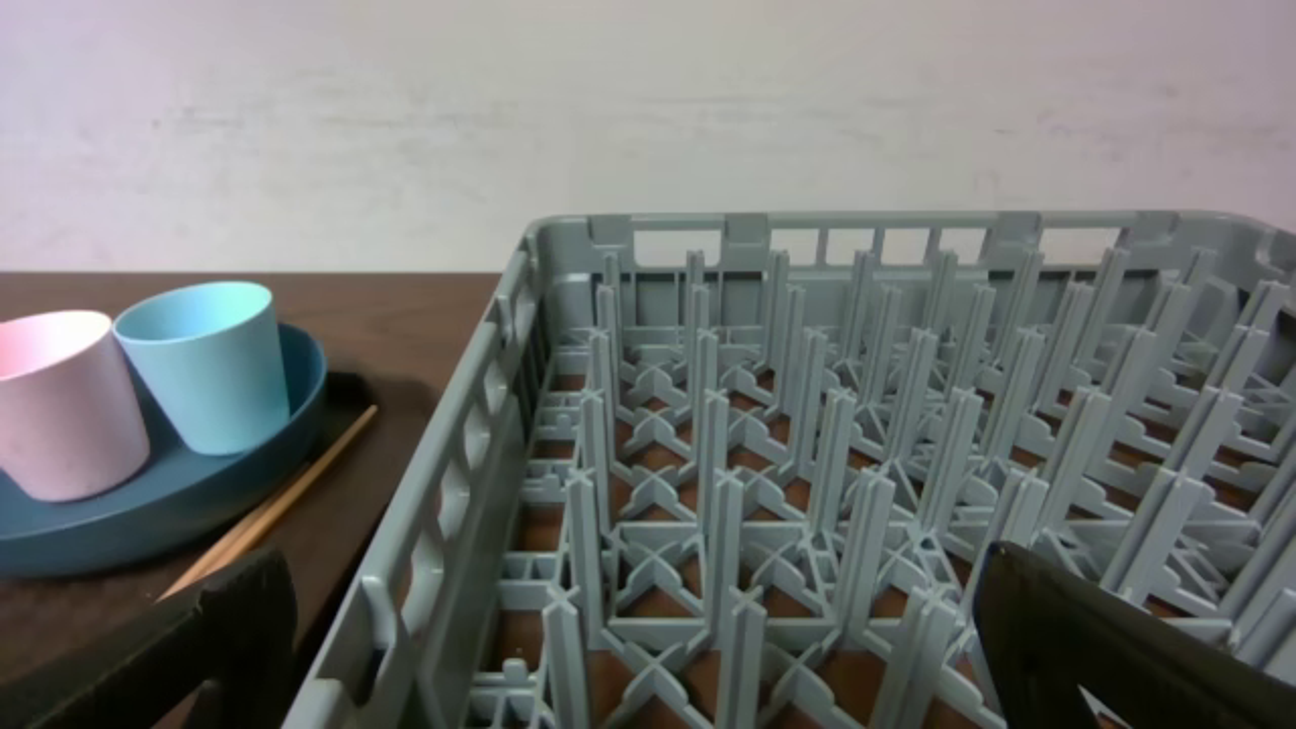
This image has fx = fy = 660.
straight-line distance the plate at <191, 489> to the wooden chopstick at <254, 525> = 4.3 centimeters
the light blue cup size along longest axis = 9.7 centimeters
